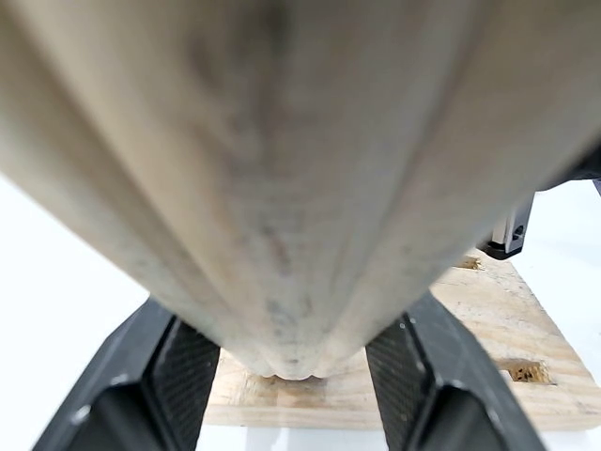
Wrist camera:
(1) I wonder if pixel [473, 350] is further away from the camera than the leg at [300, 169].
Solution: yes
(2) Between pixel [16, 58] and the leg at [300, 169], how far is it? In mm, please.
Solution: Roughly 30 mm in a straight line.
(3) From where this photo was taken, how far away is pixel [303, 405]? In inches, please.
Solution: 5.0 in, roughly.
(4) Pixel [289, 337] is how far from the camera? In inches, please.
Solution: About 2.8 in.
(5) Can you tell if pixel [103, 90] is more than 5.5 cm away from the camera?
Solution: no
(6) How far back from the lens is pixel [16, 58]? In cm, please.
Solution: I'd estimate 2.6 cm.
